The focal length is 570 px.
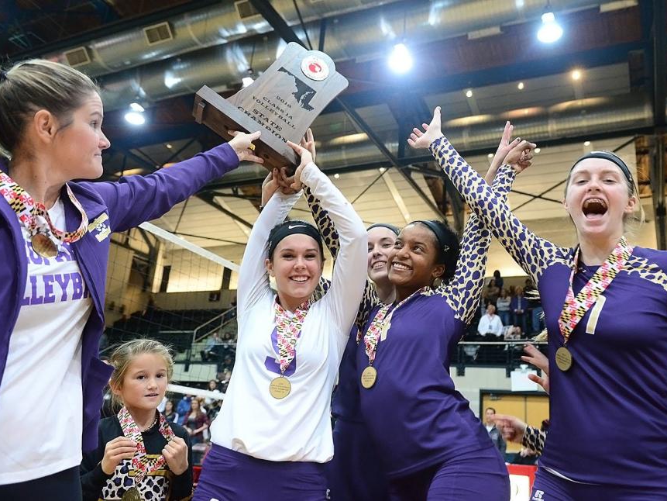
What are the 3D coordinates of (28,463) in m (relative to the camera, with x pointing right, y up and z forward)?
(-0.71, -0.50, 1.34)

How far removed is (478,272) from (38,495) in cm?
180

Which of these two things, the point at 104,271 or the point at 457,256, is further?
the point at 457,256

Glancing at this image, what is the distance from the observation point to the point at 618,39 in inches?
331

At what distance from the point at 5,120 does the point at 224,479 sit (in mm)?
1379

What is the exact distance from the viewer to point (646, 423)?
5.80 feet

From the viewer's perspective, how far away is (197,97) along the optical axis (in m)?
2.48

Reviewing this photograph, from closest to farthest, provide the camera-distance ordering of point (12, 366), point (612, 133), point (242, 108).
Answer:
point (12, 366), point (242, 108), point (612, 133)

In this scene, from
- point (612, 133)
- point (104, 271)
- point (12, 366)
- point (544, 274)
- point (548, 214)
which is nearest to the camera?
point (12, 366)

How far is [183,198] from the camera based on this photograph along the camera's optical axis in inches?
81.5

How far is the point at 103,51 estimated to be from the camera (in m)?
8.70

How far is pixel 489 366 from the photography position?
1207cm

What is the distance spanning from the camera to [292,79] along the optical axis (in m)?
2.76

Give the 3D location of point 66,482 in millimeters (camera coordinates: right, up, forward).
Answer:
(-666, -578, 1431)

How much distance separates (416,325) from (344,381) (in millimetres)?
469

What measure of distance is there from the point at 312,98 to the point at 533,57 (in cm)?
721

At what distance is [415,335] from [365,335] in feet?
0.84

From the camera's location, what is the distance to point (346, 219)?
2.48 m

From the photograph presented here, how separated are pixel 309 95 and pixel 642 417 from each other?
76.7 inches

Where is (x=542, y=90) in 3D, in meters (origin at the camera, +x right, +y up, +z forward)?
(3.98, 3.04, 10.77)

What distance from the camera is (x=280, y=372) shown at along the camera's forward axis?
2246mm

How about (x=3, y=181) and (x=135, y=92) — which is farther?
(x=135, y=92)

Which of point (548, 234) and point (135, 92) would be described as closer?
point (135, 92)
